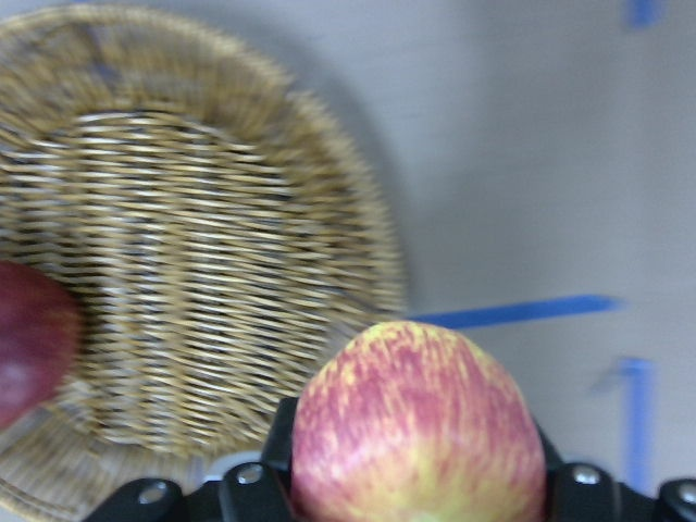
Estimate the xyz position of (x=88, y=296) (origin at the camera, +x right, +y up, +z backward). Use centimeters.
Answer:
(-14.5, -1.9, -27.4)

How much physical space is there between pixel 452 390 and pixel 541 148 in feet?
0.550

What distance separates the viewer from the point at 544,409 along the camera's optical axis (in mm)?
280

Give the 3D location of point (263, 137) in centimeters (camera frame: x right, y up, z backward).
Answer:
(-4.3, 5.6, -23.3)

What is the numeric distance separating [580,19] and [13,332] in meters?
0.286

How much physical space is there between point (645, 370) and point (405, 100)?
18.9cm

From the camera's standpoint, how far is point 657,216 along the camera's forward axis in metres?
0.246

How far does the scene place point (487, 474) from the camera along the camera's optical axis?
0.340 ft

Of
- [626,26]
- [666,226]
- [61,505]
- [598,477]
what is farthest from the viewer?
[61,505]

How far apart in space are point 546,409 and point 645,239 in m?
0.104

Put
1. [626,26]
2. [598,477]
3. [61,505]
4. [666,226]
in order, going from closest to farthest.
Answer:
[598,477]
[626,26]
[666,226]
[61,505]

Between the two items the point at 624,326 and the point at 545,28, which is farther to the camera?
the point at 624,326

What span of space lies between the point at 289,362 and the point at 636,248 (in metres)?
0.187

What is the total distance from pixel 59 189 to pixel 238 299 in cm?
10.7

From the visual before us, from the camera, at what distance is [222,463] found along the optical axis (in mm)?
285

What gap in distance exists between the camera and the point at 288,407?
134 mm

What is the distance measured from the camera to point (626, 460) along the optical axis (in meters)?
0.284

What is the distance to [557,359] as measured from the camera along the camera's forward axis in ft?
0.888

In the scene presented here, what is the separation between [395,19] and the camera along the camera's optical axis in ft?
0.757

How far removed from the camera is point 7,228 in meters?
0.267

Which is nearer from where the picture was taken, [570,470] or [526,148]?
[570,470]

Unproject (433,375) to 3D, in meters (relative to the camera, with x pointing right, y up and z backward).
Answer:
(0.017, -0.026, -0.114)
